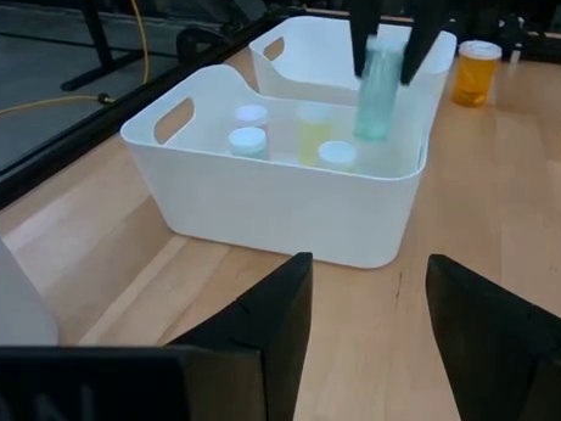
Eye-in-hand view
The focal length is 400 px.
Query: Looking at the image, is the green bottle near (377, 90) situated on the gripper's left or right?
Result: Right
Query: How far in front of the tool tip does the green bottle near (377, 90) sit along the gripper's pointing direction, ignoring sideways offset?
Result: Approx. 16.4 cm
